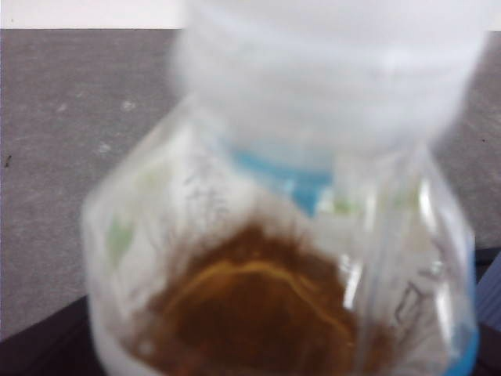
Wrist camera up/down from the gripper's centerline toward the amber drink near (257,312):
down
range to the amber drink near (257,312):
19.7 cm
